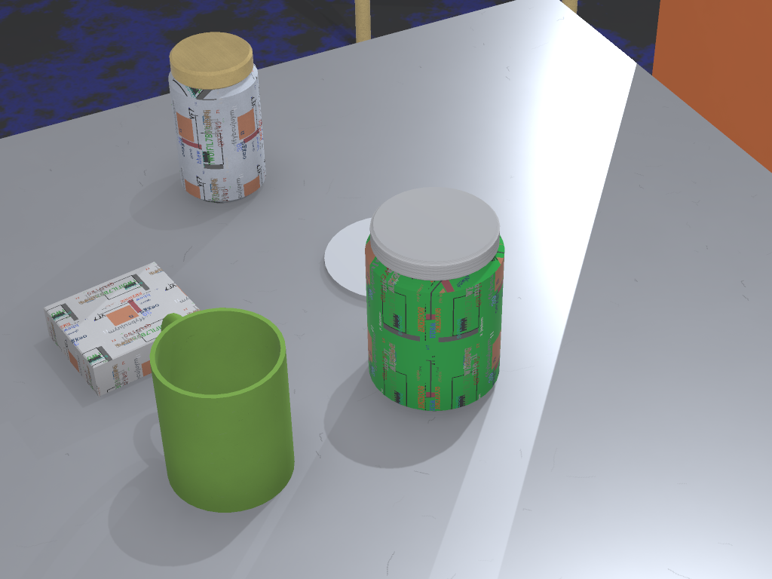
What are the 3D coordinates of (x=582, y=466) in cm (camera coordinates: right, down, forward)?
(12.2, 11.0, 94.3)

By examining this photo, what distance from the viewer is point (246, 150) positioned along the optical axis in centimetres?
113.6

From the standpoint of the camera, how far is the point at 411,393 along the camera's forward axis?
0.969 m

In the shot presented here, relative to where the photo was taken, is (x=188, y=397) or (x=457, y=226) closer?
(x=188, y=397)

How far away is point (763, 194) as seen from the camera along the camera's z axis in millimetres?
1160

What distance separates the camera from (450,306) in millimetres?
920

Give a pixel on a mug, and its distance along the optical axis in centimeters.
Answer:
(224, 430), 87.4 centimeters

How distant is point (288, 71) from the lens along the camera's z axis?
1311 mm

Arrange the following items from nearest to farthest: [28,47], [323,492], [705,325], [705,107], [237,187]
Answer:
[323,492]
[705,325]
[237,187]
[705,107]
[28,47]

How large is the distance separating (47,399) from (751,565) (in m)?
0.458

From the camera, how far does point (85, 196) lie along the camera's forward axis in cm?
117.3

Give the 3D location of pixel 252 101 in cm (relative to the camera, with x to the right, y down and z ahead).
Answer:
(-9.9, -13.9, 111.8)

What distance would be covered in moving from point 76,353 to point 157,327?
56 millimetres

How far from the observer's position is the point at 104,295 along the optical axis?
1037mm

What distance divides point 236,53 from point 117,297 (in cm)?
20.5

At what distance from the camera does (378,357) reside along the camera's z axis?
0.973 meters

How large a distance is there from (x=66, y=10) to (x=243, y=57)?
79.13 inches

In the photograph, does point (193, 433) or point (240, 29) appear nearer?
point (193, 433)
